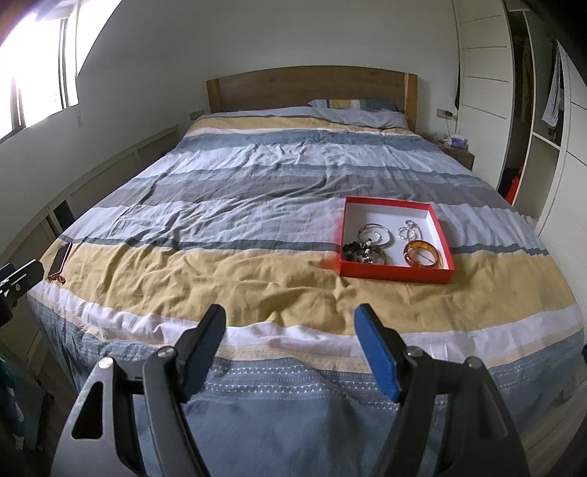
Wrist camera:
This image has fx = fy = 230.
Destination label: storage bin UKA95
Depth to point <234, 135>, please. (Unit: centimetres) Tell me briefly.
Roughly 127.2 centimeters from the viewpoint.
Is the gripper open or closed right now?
The gripper is open.
How much further from the camera does point <256, 187> appear to be than point <233, 220>, in centimetres? Answer in a sentence.
It's 12.2 centimeters deeper.
Tell me the distance from the viewpoint to the pillow seen at <374, 104>. (Unit: centimetres) Answer in a sentence.
Its depth is about 144.9 centimeters.
How far do you reckon point <305, 317> is from the pillow seen at <374, 104>, in centimetres? Tell me briefly.
Somewhere around 180.5 centimeters.
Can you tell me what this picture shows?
A bedroom with a large bed in striped bedding, on which sits a red-edged white tray holding a few small items, with dark gripper fingers in the foreground.
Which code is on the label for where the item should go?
The label's code is UKA95.
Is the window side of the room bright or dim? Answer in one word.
Bright
